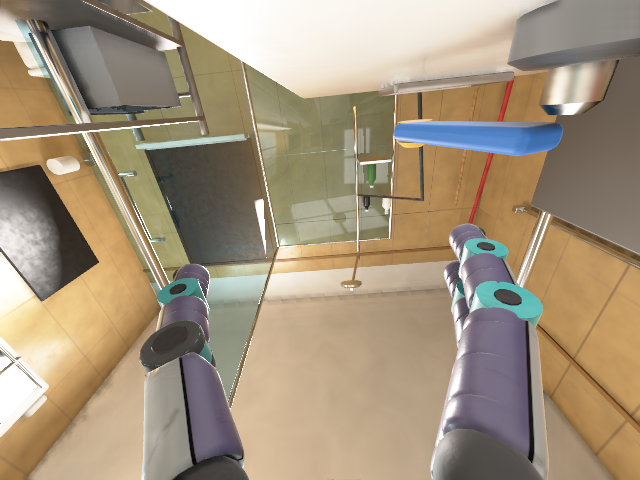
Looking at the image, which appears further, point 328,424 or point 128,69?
point 328,424

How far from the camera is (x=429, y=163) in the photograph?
6.676 ft

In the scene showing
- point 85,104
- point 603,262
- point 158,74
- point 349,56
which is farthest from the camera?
point 603,262

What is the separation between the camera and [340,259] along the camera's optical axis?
8.124ft

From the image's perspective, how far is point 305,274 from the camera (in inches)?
100.70

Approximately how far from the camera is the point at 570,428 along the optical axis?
1.47 m

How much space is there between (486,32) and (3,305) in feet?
7.93

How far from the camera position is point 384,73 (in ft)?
1.08

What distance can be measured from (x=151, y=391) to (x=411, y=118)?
218.6 cm

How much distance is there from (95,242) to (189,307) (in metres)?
2.68

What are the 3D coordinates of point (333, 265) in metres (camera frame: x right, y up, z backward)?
(0.137, -0.260, -2.510)

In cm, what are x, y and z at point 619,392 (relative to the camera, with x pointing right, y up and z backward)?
(146.6, -74.7, -120.7)

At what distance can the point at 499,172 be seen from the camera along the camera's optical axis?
6.295ft

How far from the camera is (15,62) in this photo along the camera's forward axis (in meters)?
1.60

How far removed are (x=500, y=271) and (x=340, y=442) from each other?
189.0 centimetres

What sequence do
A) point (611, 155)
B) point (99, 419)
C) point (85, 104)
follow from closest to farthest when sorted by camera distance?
1. point (611, 155)
2. point (85, 104)
3. point (99, 419)

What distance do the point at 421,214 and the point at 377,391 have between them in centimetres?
149.2

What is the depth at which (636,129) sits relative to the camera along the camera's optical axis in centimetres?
20.5

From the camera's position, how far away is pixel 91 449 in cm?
160.0

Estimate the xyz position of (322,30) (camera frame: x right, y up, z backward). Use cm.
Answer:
(0.1, 10.4, -12.2)

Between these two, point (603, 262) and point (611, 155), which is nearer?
point (611, 155)

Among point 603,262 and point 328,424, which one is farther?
point 328,424

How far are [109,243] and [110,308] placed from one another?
22.30 inches
